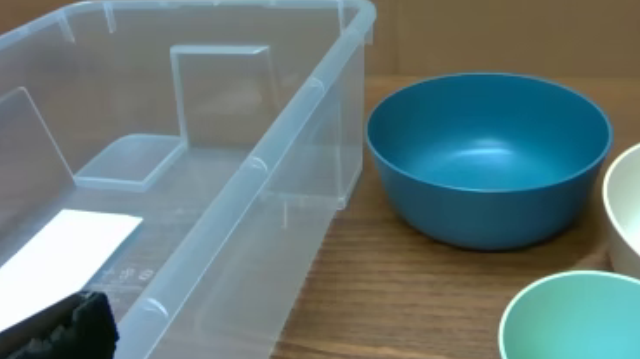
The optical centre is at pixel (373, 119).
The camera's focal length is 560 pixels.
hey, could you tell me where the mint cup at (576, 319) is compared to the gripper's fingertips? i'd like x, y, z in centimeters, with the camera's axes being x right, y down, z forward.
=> [8.9, 5.3, 15.1]
